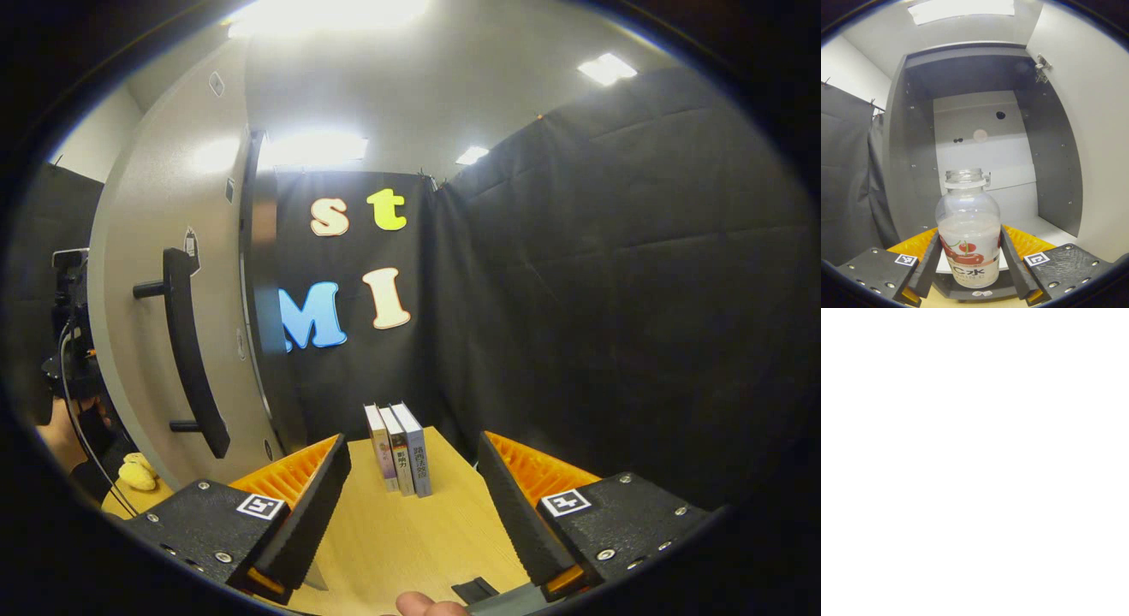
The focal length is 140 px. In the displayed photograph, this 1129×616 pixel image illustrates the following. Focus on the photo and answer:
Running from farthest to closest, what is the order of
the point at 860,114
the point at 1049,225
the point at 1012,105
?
1. the point at 860,114
2. the point at 1012,105
3. the point at 1049,225

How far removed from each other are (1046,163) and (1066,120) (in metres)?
0.186

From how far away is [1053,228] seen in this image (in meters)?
0.326

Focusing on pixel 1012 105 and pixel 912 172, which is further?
pixel 1012 105

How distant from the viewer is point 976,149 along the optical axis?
20.33 inches

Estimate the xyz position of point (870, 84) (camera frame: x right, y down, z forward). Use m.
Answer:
(-1.399, -1.082, 1.207)

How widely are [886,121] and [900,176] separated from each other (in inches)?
4.74

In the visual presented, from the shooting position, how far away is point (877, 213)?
2.322 feet

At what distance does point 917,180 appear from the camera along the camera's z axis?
0.295m

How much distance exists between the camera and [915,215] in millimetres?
241

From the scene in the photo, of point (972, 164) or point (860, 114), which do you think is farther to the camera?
point (860, 114)

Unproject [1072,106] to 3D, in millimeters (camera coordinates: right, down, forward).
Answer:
(199, -112, 211)

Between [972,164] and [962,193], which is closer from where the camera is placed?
[962,193]

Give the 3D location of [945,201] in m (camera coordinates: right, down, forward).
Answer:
(-0.026, 0.046, 0.111)

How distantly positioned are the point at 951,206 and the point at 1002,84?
0.547m

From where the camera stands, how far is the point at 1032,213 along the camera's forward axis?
0.470m

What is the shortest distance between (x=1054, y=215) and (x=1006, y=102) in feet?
1.767

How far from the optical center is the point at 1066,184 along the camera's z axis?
28.8 cm

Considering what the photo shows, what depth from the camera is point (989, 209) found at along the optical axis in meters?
0.107

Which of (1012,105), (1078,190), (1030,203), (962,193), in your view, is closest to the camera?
(962,193)

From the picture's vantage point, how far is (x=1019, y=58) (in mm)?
284

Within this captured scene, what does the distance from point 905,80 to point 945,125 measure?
284mm

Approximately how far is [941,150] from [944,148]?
0.016 metres
